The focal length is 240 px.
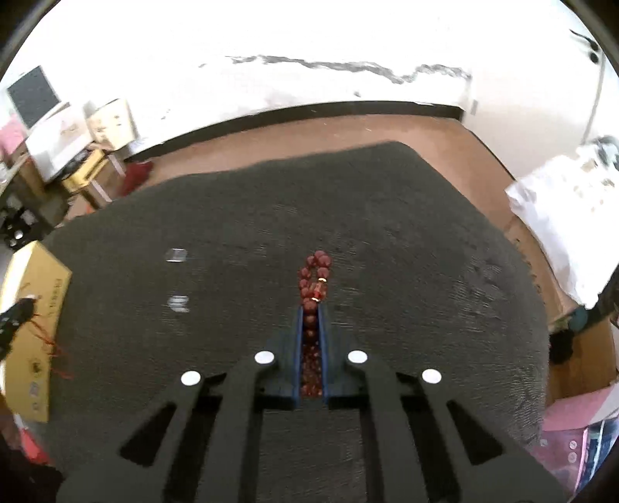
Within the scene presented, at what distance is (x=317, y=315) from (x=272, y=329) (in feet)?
0.344

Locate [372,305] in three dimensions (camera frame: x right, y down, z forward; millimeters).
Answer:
(53, 45, 199)

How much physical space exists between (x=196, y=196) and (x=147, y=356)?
9.00 inches

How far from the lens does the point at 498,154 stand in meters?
0.958

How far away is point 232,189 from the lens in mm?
308

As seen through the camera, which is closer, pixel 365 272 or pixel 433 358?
pixel 433 358

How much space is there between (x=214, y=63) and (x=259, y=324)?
1.425m

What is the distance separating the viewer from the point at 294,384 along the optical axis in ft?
0.211

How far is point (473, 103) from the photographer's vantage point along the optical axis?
995 millimetres

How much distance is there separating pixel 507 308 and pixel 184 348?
1.054 ft

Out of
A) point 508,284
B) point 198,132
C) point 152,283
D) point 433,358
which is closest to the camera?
point 433,358

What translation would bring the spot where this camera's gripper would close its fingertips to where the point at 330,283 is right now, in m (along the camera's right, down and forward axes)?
(0.016, -0.009, 0.085)

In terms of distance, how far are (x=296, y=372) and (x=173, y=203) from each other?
13.39 inches

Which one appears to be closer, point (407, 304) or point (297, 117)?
point (407, 304)

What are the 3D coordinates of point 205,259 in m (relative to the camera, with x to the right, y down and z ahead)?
(-0.118, 0.006, 0.247)

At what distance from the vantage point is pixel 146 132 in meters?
1.180

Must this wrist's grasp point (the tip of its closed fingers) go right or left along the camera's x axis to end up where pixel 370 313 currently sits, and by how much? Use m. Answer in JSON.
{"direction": "right", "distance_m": 0.050}

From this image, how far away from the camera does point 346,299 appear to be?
205mm

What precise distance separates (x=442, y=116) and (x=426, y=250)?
61.79 inches

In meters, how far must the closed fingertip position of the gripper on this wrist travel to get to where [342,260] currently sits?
0.107

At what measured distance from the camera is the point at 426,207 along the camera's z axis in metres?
0.253

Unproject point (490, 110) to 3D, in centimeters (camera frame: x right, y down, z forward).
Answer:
(103.8, -83.1, 88.1)

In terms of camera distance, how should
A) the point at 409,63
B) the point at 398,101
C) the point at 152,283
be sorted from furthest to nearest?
the point at 398,101 → the point at 409,63 → the point at 152,283

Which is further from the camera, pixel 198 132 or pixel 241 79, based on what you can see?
pixel 198 132

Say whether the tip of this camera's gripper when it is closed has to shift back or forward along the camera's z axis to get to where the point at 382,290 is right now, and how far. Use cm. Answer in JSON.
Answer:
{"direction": "forward", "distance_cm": 7.6}

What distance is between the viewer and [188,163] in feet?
3.982

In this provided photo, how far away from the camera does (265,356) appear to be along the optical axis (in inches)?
2.94
